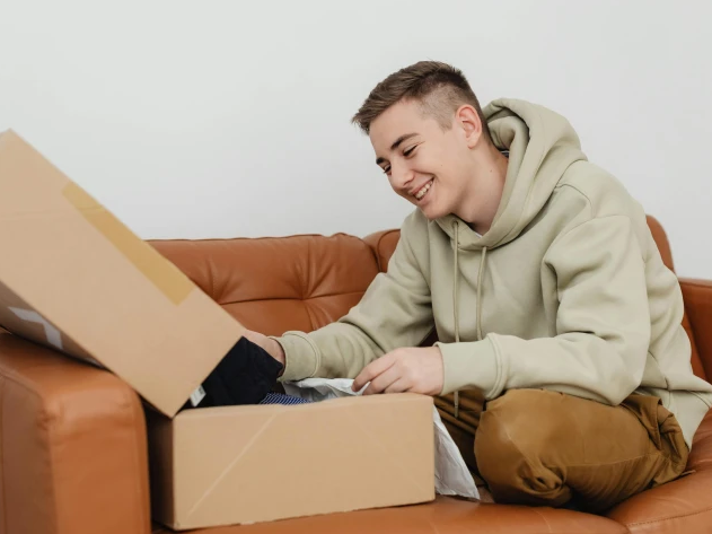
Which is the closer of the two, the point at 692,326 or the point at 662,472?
the point at 662,472

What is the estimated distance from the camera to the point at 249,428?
1217 millimetres

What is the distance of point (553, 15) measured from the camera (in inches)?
104

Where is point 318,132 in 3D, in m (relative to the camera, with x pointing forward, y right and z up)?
(2.37, -0.10, 0.36)

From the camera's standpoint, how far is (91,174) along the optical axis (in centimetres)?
209

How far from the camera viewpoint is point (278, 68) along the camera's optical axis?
2298 millimetres

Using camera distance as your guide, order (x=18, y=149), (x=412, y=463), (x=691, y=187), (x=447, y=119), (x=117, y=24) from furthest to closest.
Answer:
1. (x=691, y=187)
2. (x=117, y=24)
3. (x=447, y=119)
4. (x=412, y=463)
5. (x=18, y=149)

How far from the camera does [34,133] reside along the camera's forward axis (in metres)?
2.03

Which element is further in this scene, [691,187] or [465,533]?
[691,187]

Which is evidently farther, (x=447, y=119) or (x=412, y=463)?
(x=447, y=119)

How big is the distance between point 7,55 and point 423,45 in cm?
110

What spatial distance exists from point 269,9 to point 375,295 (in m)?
0.84

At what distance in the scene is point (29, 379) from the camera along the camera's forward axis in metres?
1.11

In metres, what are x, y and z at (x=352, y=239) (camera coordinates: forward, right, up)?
(2.15, -0.01, 0.07)

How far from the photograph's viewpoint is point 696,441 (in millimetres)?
1798

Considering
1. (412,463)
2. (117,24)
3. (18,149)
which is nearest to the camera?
(18,149)

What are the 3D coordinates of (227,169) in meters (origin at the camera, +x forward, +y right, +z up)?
(2.26, -0.33, 0.25)

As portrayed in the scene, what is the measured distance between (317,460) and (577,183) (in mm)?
744

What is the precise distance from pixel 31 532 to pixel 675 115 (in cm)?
232

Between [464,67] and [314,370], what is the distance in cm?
117

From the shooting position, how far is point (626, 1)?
2720 millimetres

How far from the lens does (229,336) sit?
123cm

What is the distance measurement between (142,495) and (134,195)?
116cm
